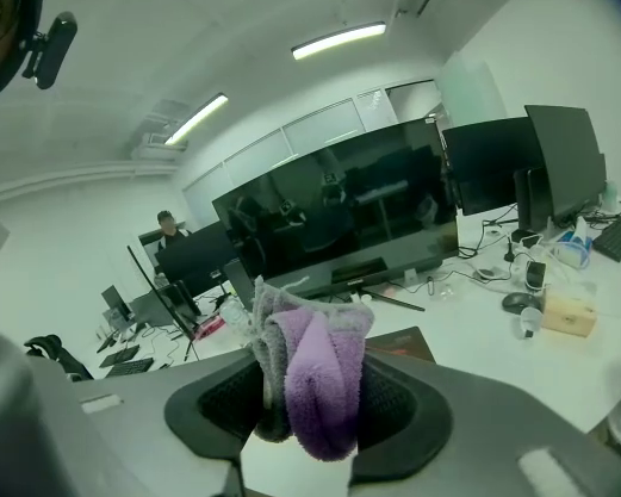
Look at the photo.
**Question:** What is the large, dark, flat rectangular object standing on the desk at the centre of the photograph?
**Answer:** A monitor or television screen

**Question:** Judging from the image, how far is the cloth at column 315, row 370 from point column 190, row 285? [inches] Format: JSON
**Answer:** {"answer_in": 47.5}

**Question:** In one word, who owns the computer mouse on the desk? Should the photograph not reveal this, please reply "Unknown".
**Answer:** Unknown

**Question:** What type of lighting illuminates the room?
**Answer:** Bright ceiling tube lights

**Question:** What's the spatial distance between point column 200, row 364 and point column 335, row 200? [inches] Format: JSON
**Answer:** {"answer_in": 16.7}

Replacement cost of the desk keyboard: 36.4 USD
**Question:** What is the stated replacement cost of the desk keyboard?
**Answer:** The stated replacement cost of the desk keyboard is 36.4 USD.

